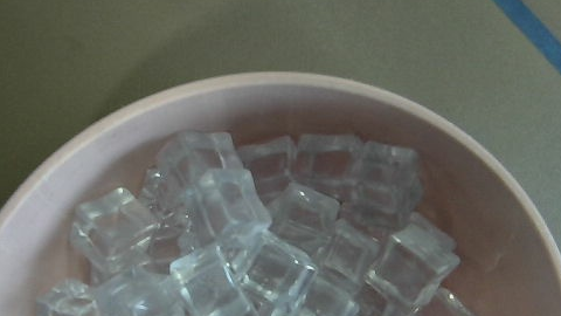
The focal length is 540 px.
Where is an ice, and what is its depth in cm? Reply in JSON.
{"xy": [113, 225], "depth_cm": 20.5}
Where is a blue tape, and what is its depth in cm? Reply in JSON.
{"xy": [516, 7], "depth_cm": 26.2}
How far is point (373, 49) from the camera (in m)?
0.256
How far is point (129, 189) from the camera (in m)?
0.212
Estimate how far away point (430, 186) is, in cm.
20.1
